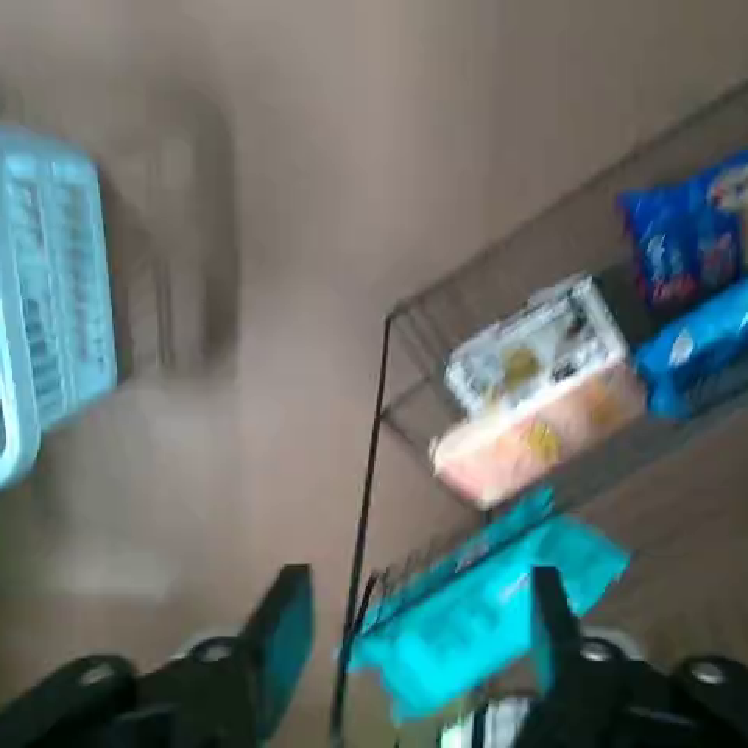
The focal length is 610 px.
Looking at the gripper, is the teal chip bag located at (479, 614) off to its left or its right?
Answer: right
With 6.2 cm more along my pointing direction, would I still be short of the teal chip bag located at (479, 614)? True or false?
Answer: True.
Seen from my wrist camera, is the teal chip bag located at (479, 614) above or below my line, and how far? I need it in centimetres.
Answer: down: 5.4
